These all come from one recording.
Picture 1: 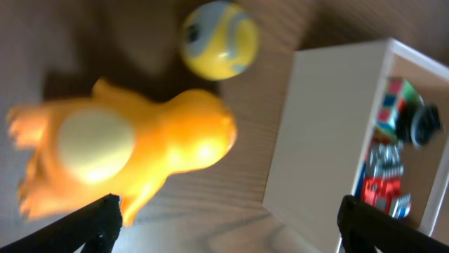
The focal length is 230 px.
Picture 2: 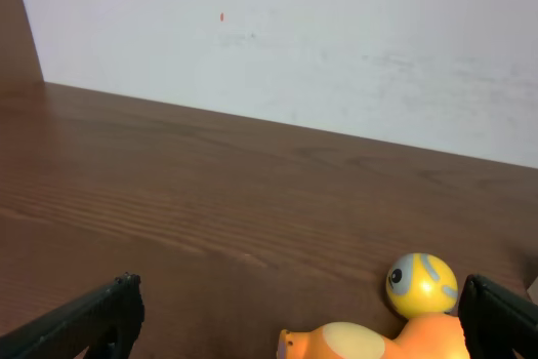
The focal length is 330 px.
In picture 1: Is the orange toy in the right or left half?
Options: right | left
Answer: left
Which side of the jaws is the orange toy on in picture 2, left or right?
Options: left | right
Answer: right
